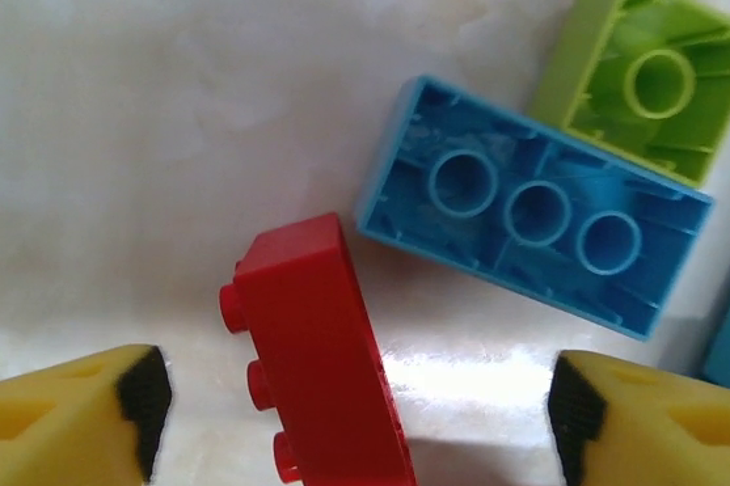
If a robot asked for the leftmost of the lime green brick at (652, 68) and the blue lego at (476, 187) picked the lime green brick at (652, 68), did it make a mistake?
yes
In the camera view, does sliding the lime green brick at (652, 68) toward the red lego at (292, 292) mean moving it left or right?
left
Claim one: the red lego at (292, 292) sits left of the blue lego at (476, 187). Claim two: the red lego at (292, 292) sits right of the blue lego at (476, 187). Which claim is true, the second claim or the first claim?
the first claim
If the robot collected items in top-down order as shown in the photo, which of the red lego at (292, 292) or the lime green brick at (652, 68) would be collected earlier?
the lime green brick
